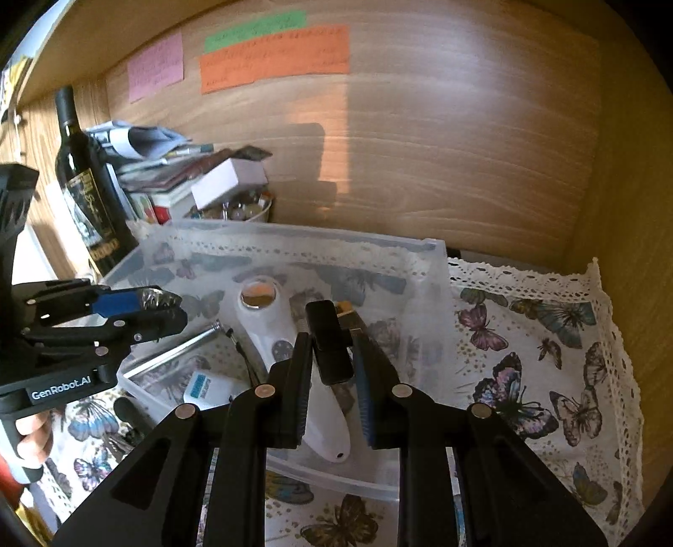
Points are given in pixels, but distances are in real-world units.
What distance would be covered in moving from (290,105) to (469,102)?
0.665ft

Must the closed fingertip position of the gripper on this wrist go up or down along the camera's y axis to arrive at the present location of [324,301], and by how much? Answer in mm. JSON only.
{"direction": "up", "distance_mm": 25}

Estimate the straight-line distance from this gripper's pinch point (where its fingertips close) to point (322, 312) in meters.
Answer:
0.021

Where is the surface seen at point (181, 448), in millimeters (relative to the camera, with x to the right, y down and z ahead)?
(-38, 43, 48)

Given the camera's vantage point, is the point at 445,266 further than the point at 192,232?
No

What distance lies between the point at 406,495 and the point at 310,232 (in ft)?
0.589

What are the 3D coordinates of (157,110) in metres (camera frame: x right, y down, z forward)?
(-0.276, -0.270, 0.280)

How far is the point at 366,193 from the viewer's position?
0.991 ft

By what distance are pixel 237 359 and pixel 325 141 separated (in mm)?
249

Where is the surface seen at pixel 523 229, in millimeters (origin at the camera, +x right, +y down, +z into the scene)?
(247, -63, 259)

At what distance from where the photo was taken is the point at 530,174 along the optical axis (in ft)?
0.708

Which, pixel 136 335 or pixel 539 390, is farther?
pixel 539 390

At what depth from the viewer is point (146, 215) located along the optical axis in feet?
0.885

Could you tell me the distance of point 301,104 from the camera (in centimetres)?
25.0

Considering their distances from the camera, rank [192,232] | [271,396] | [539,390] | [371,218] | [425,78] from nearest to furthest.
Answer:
[271,396], [539,390], [425,78], [192,232], [371,218]

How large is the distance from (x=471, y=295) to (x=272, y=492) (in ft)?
0.763

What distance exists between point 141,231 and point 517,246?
0.502 meters

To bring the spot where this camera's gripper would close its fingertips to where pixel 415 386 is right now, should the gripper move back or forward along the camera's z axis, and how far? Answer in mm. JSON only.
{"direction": "forward", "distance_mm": 34}

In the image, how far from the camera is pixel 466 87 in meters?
0.186

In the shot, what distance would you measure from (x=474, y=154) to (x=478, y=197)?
54 millimetres

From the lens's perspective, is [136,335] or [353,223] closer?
[136,335]

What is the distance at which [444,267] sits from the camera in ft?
0.489

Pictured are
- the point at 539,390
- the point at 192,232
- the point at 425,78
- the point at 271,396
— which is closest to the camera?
the point at 271,396

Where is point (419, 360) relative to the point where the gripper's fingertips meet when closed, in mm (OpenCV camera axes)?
(65, 24, 50)

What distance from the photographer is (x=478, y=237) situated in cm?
29.0

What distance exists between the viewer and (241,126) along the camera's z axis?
0.283 meters

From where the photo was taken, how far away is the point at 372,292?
0.778 feet
